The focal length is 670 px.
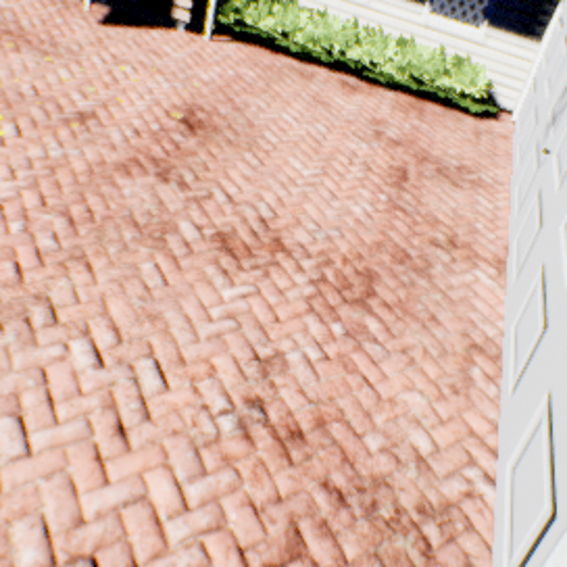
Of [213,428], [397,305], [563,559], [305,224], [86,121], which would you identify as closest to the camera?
[563,559]

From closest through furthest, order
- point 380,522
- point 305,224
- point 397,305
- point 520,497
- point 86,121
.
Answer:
point 520,497
point 380,522
point 397,305
point 305,224
point 86,121

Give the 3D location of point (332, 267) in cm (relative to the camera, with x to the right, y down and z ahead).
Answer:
(45, -16, 586)

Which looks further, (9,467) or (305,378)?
(305,378)

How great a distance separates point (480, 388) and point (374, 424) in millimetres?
994

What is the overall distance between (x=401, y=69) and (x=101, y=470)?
27.0 feet

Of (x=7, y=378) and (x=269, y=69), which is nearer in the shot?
(x=7, y=378)

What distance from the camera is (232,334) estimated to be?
16.1 ft

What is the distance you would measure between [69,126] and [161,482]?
4568 millimetres

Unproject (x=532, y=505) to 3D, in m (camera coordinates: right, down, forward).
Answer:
(1.23, 1.07, 3.26)

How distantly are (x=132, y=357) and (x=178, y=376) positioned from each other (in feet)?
1.09

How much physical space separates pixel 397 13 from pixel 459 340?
7066 millimetres

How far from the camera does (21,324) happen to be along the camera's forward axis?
4.61 metres

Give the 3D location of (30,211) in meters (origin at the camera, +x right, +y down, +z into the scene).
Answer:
(-2.06, -0.62, 5.69)

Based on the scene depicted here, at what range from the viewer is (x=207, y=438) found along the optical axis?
4.10m

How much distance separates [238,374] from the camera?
458 cm

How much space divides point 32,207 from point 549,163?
4.55m

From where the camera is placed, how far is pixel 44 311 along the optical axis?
15.6ft

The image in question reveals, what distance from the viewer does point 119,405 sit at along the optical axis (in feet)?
13.8

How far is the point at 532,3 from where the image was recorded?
9.69 metres

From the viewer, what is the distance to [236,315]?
16.7 feet

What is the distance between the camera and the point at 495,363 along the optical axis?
17.0 feet
